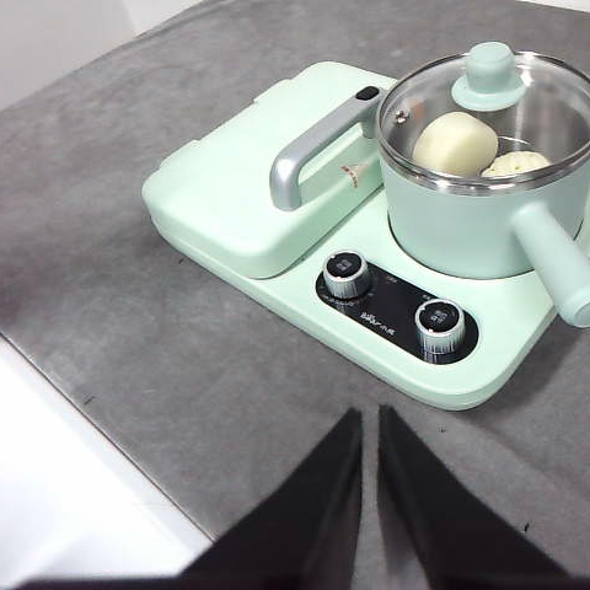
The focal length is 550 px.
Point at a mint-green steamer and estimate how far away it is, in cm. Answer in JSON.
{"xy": [488, 215], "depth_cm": 35.8}
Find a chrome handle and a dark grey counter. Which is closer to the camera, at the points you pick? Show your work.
Chrome handle: pixel (314, 145), depth ≈ 42.6 cm
Dark grey counter: pixel (112, 282), depth ≈ 53.6 cm
Compare the depths: 42.6 < 53.6
Closer: chrome handle
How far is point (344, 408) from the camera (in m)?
0.415
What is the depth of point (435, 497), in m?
0.083
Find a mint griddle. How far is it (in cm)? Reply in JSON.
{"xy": [253, 184], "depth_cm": 46.0}
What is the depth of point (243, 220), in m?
0.435
